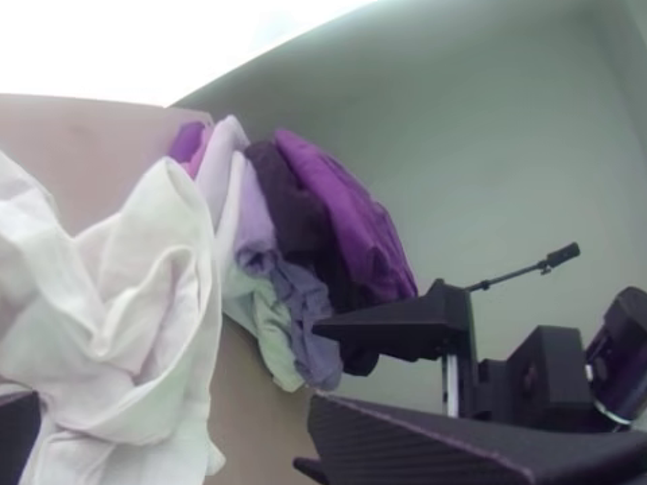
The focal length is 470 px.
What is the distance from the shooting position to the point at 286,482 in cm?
52.1

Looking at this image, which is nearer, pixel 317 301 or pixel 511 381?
pixel 511 381

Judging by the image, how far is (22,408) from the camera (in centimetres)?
7.8

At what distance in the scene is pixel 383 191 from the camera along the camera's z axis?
1774 millimetres

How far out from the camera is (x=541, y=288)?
1551 mm

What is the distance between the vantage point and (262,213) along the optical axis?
17.07 inches

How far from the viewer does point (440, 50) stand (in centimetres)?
163.8

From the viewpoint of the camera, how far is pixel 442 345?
274 mm

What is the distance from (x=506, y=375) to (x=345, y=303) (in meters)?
0.28

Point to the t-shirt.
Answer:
(97, 359)

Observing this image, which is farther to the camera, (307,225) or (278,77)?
(278,77)

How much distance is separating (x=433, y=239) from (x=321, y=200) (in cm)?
130.8

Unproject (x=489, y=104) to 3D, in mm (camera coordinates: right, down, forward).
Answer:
(644, -502, 1601)

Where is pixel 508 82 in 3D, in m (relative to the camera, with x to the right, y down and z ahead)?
(0.723, -0.580, 1.565)

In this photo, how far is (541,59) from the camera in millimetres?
1502

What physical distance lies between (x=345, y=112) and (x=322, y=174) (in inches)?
54.65

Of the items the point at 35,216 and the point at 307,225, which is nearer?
the point at 35,216

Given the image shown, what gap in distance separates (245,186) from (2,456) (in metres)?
0.40
